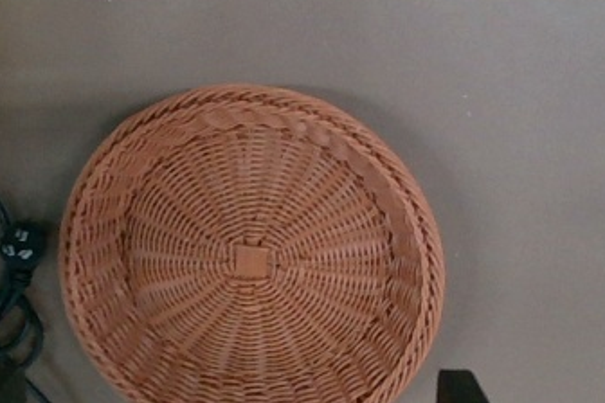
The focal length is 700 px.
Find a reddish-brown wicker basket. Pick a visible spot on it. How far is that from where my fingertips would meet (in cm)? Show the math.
Where the fingertips would meet: at (237, 378), depth ≈ 16.3 cm
Reddish-brown wicker basket: at (254, 263), depth ≈ 56.1 cm
Ahead = object depth − fingertip depth = 56.1 − 16.3 = 39.8 cm
Right of the fingertips ≈ -1.6 cm
Down from the fingertips ≈ 3.4 cm
Distance = √(ahead² + right² + down²) = √(39.8² + (-1.6)² + 3.4²) = 40.0 cm
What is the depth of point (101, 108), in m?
0.565
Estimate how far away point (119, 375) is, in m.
0.554
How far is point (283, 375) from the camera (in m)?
0.582
